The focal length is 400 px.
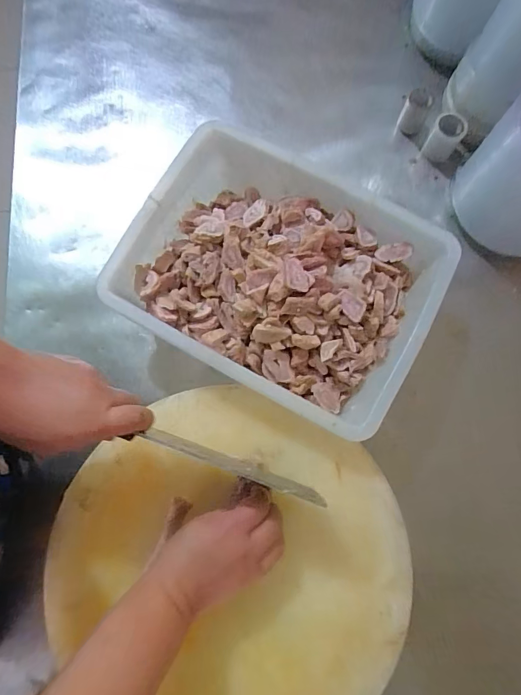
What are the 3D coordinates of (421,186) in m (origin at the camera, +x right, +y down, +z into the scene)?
(0.254, -0.253, 0.625)

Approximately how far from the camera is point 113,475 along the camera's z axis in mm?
474

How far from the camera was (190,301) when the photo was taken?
1.681 feet

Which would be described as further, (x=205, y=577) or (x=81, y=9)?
(x=81, y=9)

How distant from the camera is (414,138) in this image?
636 millimetres

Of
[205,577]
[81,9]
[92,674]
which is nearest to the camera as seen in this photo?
[92,674]

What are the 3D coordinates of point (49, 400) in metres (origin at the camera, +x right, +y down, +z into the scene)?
(-0.176, 0.044, 0.331)

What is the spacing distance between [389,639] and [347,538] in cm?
11.1

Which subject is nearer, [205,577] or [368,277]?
[205,577]

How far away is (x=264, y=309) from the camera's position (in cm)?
48.2

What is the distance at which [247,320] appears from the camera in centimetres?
49.1

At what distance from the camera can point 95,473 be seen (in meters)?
0.472

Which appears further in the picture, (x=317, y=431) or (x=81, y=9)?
(x=81, y=9)

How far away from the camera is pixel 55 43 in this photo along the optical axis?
0.661 m

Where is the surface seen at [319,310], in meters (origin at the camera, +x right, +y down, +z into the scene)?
(0.073, -0.046, 0.490)

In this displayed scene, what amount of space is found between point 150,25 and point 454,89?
49.8cm

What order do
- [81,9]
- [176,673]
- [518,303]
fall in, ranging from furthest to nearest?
[81,9]
[518,303]
[176,673]

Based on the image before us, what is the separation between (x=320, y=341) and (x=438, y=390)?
0.802 feet

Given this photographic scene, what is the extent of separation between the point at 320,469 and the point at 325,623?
162 millimetres

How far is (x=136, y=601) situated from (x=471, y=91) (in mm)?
797

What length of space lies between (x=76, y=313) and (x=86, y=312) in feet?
0.053

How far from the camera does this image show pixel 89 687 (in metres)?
0.296

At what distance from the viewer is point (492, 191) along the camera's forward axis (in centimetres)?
56.8
